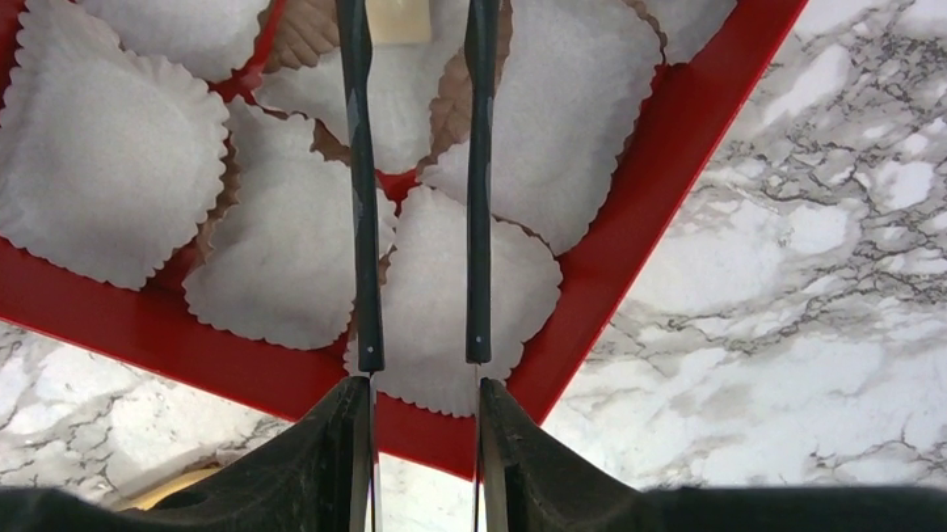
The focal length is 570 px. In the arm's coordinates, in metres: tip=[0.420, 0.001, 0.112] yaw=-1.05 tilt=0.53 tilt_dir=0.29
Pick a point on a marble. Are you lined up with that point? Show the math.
Marble: at (771, 374)
Where the gripper would land: (404, 287)
Gap right in the picture ≈ 0.181 m
Gap up in the picture ≈ -0.058 m
Picture right, in the arm's axes = (cos(yaw), sin(yaw)) = (cos(-1.05), sin(-1.05)) = (0.498, -0.867)
Picture up, in the arm's axes = (-sin(yaw), cos(yaw)) = (0.867, 0.498)
Move = gap right * picture right + gap up * picture up = 0.181 * (0.498, -0.867) + (-0.058) * (0.867, 0.498) = (0.040, -0.186) m
New position = tip + move = (0.420, 0.001) + (0.040, -0.186) = (0.460, -0.185) m
Length of the move = sqrt(0.040^2 + (-0.186)^2) = 0.190 m
Lined up (within 0.02 m)? 0.190 >= 0.02, so no
